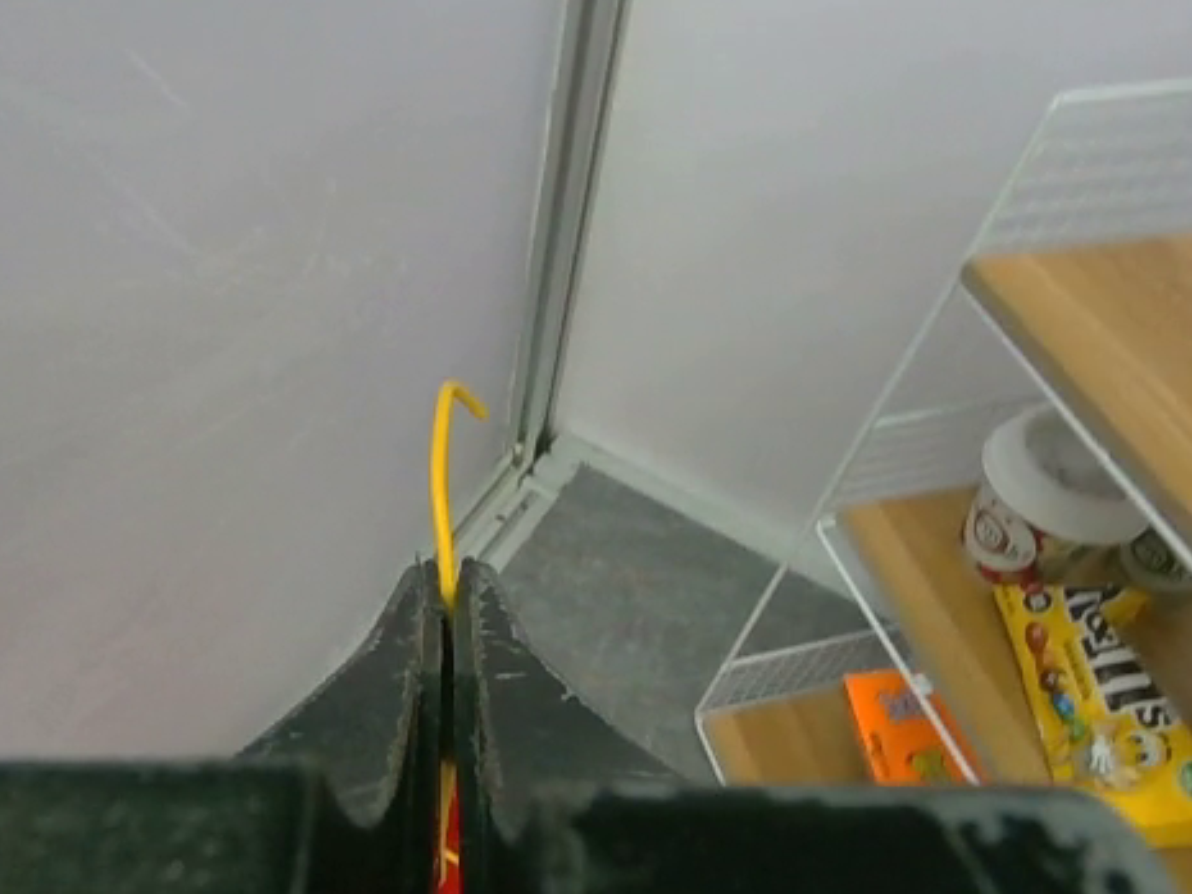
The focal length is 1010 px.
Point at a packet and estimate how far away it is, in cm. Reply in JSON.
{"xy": [1118, 741], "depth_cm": 40.7}
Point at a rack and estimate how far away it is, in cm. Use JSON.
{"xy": [1106, 293], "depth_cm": 38.0}
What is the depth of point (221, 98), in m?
0.382
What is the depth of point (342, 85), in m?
0.445
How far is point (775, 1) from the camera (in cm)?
55.9
